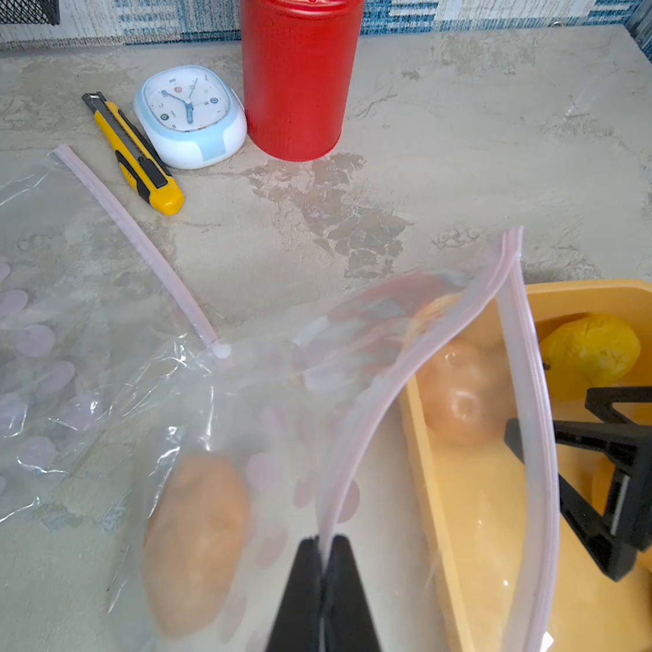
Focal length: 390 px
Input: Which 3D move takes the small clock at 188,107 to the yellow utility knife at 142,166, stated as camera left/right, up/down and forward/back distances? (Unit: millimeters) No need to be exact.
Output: 39 to the left / 60 down / 14 back
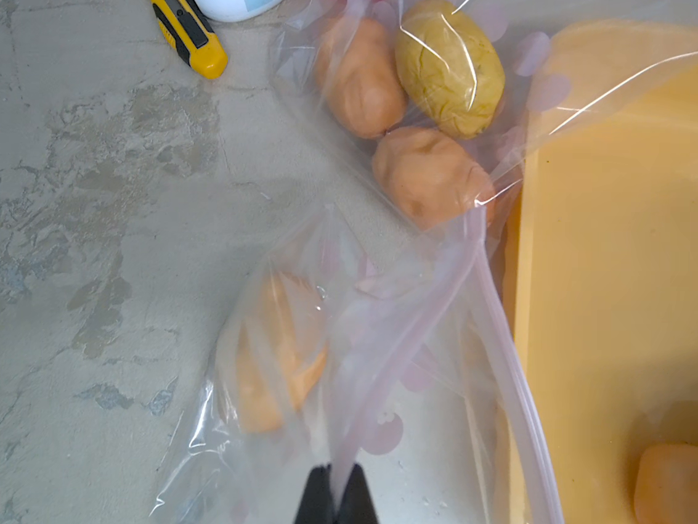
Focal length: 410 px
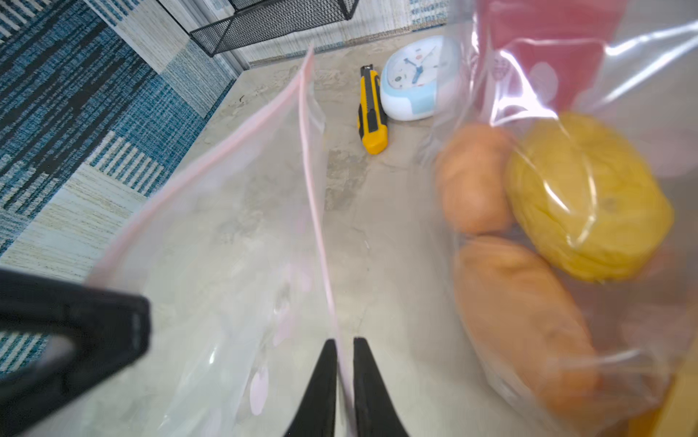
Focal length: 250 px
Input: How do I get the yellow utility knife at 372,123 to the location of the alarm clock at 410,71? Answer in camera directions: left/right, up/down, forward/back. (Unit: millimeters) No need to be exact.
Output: 48 to the right / 59 up / 0 back
